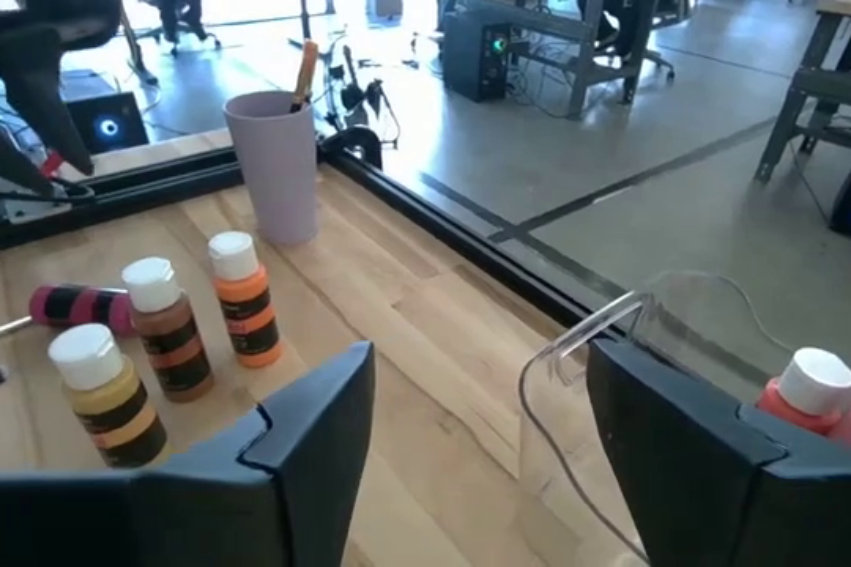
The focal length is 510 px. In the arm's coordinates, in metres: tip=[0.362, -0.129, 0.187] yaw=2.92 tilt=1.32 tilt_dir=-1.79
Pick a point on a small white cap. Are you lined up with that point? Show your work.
Small white cap: pixel (85, 353)
Spot straight below the gripper: below the image
Gap right in the image ≈ -0.186 m
Gap up in the image ≈ 0.103 m
Image right, in the arm's axes = (cos(yaw), sin(yaw)) = (cos(2.92), sin(2.92)) = (-0.976, 0.220)
Image up, in the arm's axes = (-sin(yaw), cos(yaw)) = (-0.220, -0.976)
Move = gap right × image right + gap up × image up = -0.186 × (-0.976, 0.220) + 0.103 × (-0.220, -0.976) = (0.159, -0.141) m
Goal = tip + move = (0.362, -0.129) + (0.159, -0.141) = (0.521, -0.270) m
Length of the move = √(0.159² + (-0.141)²) = 0.213 m
Lined up (within 0.02 m)? 0.213 ≥ 0.02, so no
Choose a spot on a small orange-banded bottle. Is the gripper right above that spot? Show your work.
Small orange-banded bottle: pixel (243, 281)
Spot straight below the gripper: below the image
Gap right in the image ≈ -0.144 m
Gap up in the image ≈ 0.194 m
Image right, in the arm's axes = (cos(yaw), sin(yaw)) = (cos(2.92), sin(2.92)) = (-0.976, 0.220)
Image up, in the arm's axes = (-sin(yaw), cos(yaw)) = (-0.220, -0.976)
Move = gap right × image right + gap up × image up = -0.144 × (-0.976, 0.220) + 0.194 × (-0.220, -0.976) = (0.098, -0.221) m
Goal = tip + move = (0.362, -0.129) + (0.098, -0.221) = (0.460, -0.350) m
Length of the move = √(0.098² + (-0.221)²) = 0.242 m
Lined up (within 0.02 m)? 0.242 ≥ 0.02, so no
